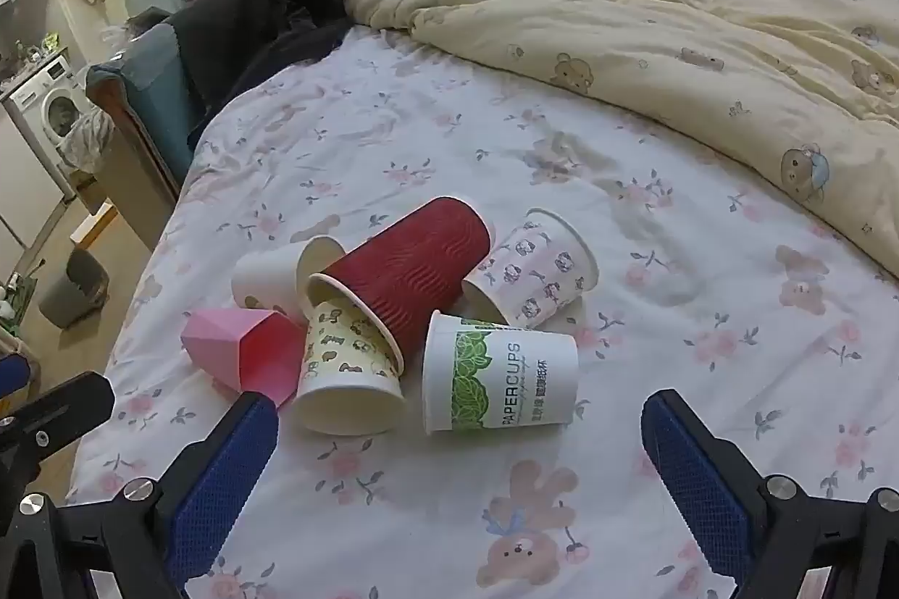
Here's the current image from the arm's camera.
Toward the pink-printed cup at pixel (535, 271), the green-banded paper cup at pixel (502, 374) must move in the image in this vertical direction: up.
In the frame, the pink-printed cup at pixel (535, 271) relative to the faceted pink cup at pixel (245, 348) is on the right.
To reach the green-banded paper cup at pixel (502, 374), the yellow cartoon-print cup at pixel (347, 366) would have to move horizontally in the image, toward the right.
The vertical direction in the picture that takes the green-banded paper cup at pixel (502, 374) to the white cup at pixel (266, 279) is up.
